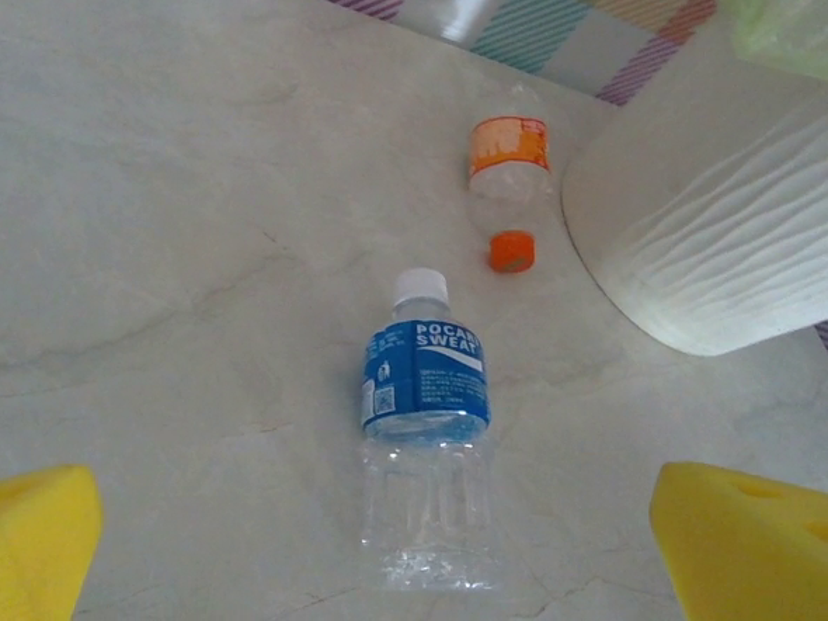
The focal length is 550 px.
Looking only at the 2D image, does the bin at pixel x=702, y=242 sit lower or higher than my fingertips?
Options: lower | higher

higher

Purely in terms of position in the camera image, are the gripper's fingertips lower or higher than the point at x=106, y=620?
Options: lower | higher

higher

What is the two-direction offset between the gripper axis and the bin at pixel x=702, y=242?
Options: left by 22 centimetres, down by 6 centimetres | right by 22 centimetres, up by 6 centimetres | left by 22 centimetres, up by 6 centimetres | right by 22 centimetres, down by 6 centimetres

right by 22 centimetres, down by 6 centimetres

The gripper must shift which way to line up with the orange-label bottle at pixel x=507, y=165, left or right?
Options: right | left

right

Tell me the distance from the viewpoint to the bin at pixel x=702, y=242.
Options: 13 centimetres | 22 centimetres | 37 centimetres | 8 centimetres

37 centimetres

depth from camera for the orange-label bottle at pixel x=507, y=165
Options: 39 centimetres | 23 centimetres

39 centimetres

